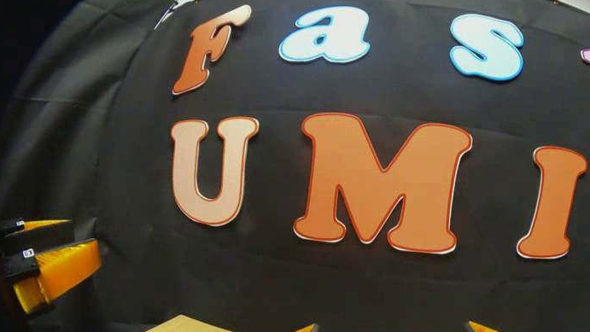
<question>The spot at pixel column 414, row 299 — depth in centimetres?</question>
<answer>Approximately 44.6 centimetres</answer>
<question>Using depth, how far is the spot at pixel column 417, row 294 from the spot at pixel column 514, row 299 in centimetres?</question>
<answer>Approximately 22.1 centimetres</answer>
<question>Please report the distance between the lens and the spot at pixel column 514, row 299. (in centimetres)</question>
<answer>Approximately 35.6 centimetres</answer>
